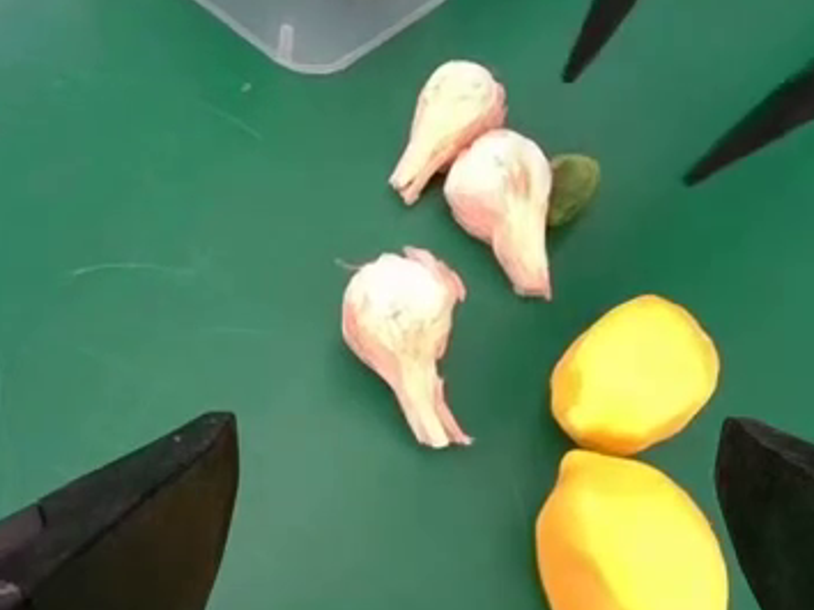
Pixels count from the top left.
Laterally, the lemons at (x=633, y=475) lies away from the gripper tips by 0.067m to the right.
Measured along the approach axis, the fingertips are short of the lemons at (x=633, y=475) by 0.107m.
